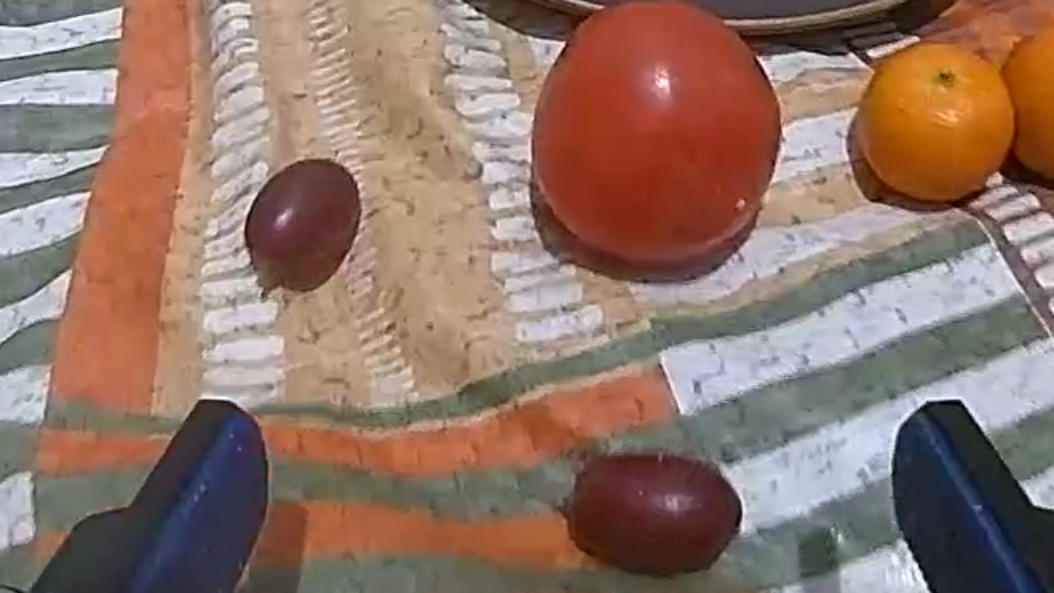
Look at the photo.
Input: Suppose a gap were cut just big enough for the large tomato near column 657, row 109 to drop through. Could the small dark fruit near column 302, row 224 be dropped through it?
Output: yes
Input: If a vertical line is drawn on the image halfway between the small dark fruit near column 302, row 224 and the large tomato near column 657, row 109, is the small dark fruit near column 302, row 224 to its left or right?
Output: left
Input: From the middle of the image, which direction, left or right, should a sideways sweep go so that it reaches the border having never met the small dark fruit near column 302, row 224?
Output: right
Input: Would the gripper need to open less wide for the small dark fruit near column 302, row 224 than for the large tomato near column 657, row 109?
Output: yes
